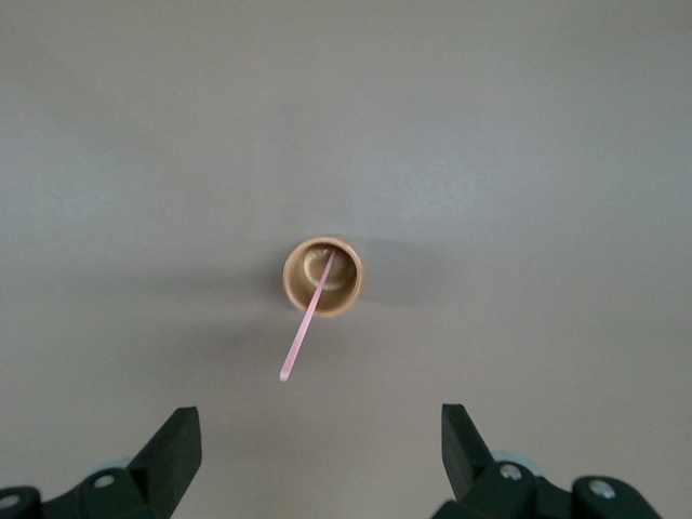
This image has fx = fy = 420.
estimated depth of the spot at pixel (444, 364) = 55.7 centimeters
point-to-point distance the spot at pixel (428, 142)–the spot at pixel (444, 364) = 29.2 centimeters
distance from camera to the spot at pixel (171, 245) = 54.9 centimeters
range to the spot at pixel (364, 486) = 57.5 centimeters
camera-to-spot at pixel (29, 293) distance = 55.8 centimeters
the spot at pixel (428, 142) depth = 53.1 centimeters
the spot at pixel (108, 138) distance to camera = 53.8 centimeters
